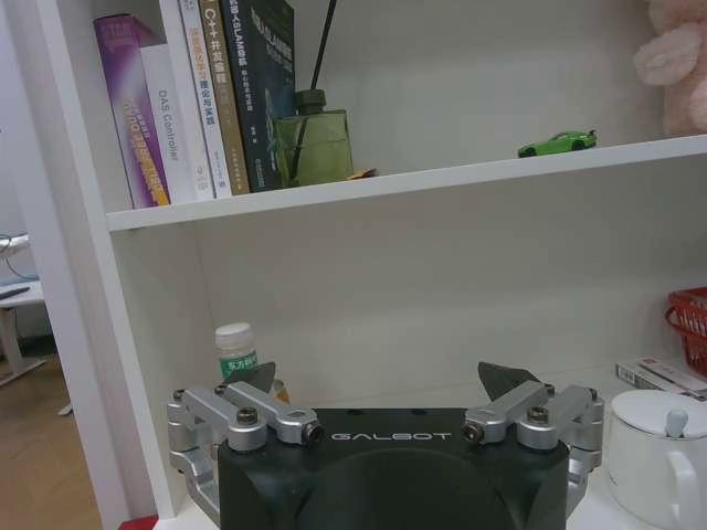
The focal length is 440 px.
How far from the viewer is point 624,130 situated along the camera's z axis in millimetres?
649

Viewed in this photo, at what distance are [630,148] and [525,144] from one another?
245 mm

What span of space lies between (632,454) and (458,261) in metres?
0.35

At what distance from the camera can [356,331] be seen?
702 mm

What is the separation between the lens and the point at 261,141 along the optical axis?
1.542 feet

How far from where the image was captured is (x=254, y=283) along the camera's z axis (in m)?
0.69

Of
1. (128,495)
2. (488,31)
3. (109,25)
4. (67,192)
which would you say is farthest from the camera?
(128,495)

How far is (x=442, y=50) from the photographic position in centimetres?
62.9

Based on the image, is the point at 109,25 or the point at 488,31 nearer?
the point at 109,25

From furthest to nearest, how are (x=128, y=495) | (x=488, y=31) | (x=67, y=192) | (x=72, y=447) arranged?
(x=72, y=447), (x=128, y=495), (x=67, y=192), (x=488, y=31)

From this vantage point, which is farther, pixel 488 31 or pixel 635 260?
pixel 635 260

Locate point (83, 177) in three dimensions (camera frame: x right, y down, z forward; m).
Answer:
(-0.264, -0.093, 0.422)

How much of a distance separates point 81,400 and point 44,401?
2.70 m

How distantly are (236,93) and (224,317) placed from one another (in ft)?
1.19

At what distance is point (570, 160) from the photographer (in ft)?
1.39

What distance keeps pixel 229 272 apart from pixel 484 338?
0.42m

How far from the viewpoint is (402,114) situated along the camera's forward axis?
2.114 ft

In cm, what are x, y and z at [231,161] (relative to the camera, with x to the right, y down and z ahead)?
(-13.3, -12.0, 47.1)

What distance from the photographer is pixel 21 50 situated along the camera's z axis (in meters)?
0.63

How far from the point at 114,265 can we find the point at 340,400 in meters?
0.42

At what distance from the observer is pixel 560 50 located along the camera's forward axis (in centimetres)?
63.0

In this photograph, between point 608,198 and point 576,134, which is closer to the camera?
point 576,134

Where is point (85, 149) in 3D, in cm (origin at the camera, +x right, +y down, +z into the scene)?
(-25.9, -11.9, 41.7)
